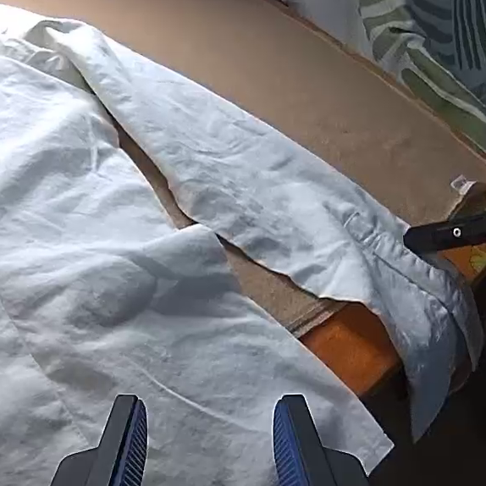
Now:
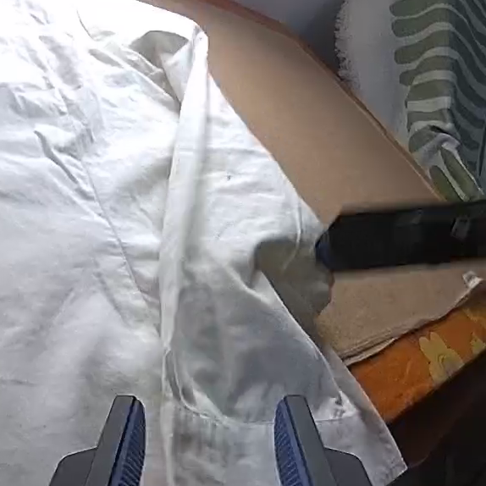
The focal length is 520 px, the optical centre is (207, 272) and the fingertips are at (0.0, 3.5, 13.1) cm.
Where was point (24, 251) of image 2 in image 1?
out of view
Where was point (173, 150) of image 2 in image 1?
[55, 139]
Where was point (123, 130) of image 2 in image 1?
out of view
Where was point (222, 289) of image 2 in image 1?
[113, 284]
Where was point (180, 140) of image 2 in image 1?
[66, 125]
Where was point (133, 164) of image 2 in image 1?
[1, 171]
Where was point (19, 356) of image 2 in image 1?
out of view
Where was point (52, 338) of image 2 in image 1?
out of view
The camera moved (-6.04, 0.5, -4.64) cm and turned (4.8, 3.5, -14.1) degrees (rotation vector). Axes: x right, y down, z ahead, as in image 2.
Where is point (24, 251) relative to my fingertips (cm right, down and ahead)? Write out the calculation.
Match in image 1: out of view, so can't triangulate
Depth by eye ≈ 20.6 cm
Right of the camera ≈ -7.5 cm
Down from the camera ≈ -0.8 cm
From the fingertips = (right, down, depth) - fingertips = (-7.5, -0.8, 20.6) - (0.0, 3.5, 13.1) = (-7.5, -4.3, 7.5) cm
Between the fingers? no
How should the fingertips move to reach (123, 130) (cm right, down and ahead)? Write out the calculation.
Match in image 1: out of view, so can't triangulate
Depth by eye ≈ 29.6 cm
Right of the camera ≈ -5.0 cm
Down from the camera ≈ -8.3 cm
From the fingertips = (right, down, depth) - fingertips = (-5.0, -8.3, 29.6) - (0.0, 3.5, 13.1) = (-5.0, -11.8, 16.5) cm
Between the fingers? no
